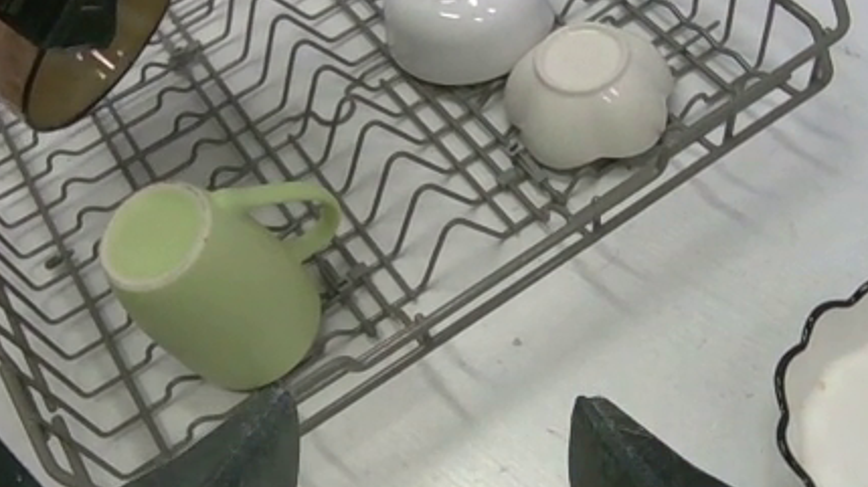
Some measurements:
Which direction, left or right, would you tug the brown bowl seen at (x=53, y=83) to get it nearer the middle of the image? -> Right.
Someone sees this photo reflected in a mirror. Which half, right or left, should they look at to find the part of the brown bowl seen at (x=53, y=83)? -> Right.
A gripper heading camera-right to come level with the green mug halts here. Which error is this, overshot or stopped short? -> Overshot.
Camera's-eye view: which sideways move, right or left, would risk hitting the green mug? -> Left.
